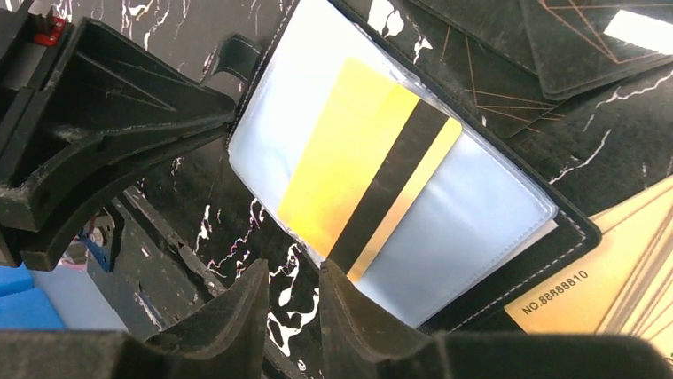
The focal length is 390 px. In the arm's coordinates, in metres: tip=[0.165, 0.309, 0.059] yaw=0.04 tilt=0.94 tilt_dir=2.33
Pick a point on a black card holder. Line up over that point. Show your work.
Black card holder: at (572, 239)
Where the gripper would land: (344, 246)
Error right in the image ≈ 0.084 m
Error up in the image ≈ 0.018 m
Image right, in the arm's axes = (cos(yaw), sin(yaw)) = (cos(0.04), sin(0.04)) = (0.999, 0.040)
Image up, in the arm's axes = (-sin(yaw), cos(yaw)) = (-0.040, 0.999)
Move = error right · image right + error up · image up = 0.084 · (0.999, 0.040) + 0.018 · (-0.040, 0.999) = (0.083, 0.021) m
Target = tip + move = (0.165, 0.309) + (0.083, 0.021) = (0.248, 0.330) m
Length of the move = √(0.083² + 0.021²) = 0.086 m
Lined up already (within 0.02 m)? 0.086 ≥ 0.02, so no
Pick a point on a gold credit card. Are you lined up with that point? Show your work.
Gold credit card: at (381, 141)
Where the gripper would land: (344, 246)
Error right in the image ≈ 0.019 m
Error up in the image ≈ 0.047 m
Image right, in the arm's axes = (cos(yaw), sin(yaw)) = (cos(0.04), sin(0.04)) = (0.999, 0.040)
Image up, in the arm's axes = (-sin(yaw), cos(yaw)) = (-0.040, 0.999)
Move = error right · image right + error up · image up = 0.019 · (0.999, 0.040) + 0.047 · (-0.040, 0.999) = (0.017, 0.048) m
Target = tip + move = (0.165, 0.309) + (0.017, 0.048) = (0.182, 0.357) m
Length of the move = √(0.017² + 0.048²) = 0.051 m
Lined up (within 0.02 m)? 0.051 ≥ 0.02, so no
